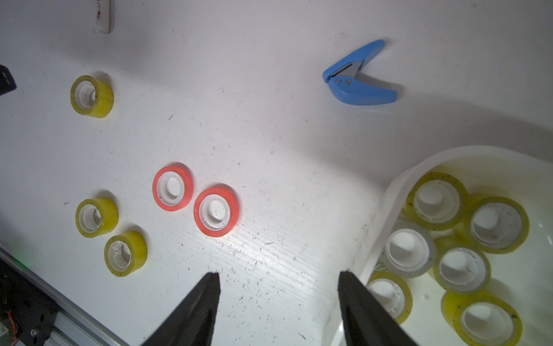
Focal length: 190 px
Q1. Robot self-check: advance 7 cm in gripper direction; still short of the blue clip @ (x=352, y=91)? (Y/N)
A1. Y

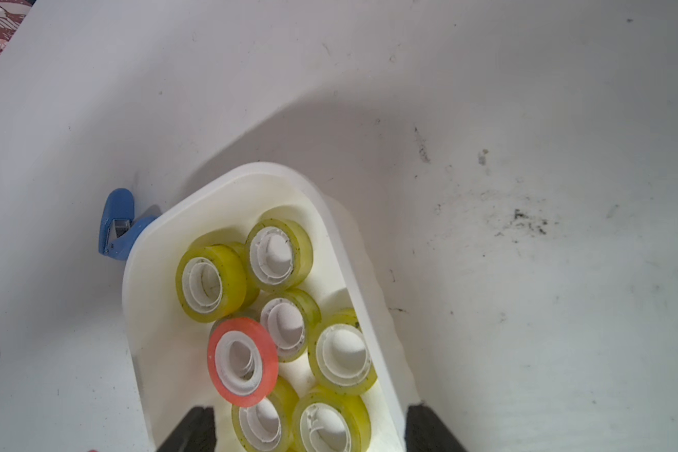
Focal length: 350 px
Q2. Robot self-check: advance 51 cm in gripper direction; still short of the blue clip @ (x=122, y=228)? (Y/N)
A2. N

